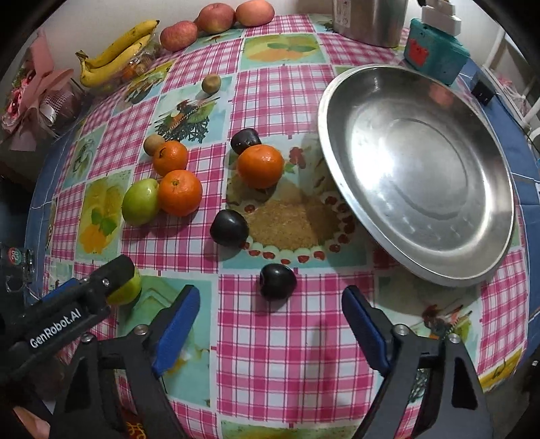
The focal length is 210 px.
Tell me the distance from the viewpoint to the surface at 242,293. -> 155 millimeters
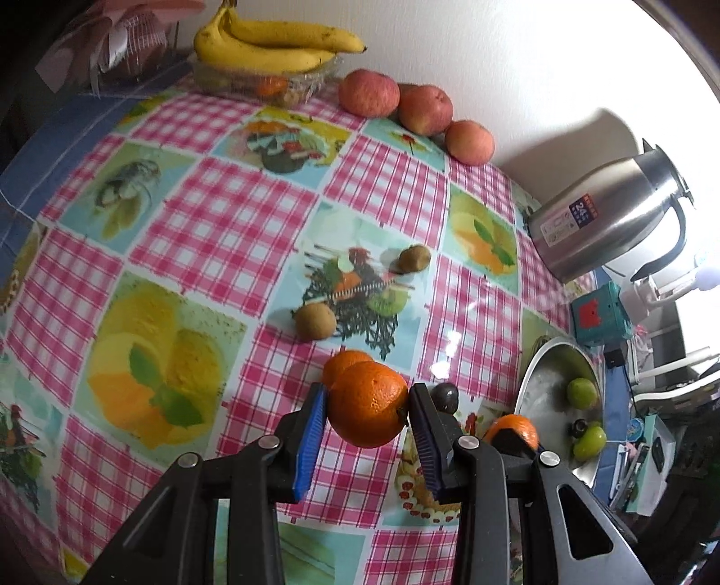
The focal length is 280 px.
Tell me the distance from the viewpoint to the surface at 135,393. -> 132 millimeters
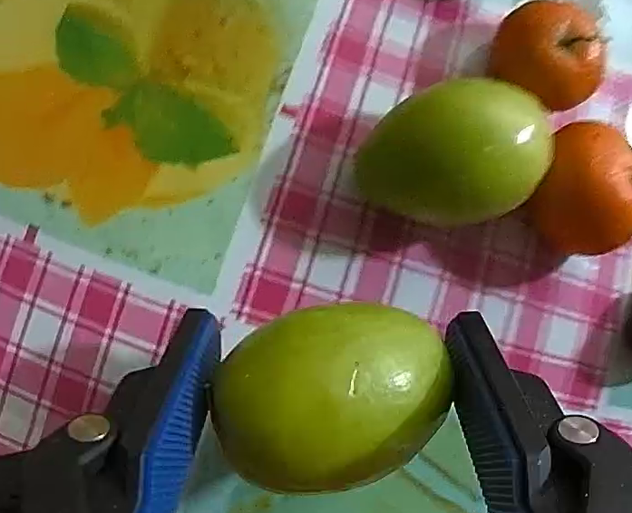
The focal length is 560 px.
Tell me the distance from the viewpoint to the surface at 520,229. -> 167 millimeters
